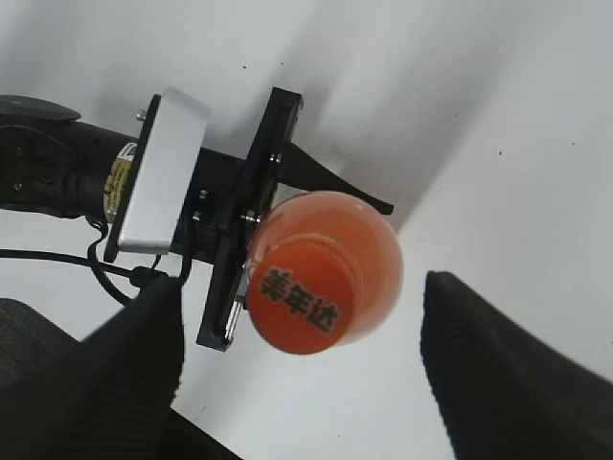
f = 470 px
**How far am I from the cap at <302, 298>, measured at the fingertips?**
Estimated at 0.4 centimetres.

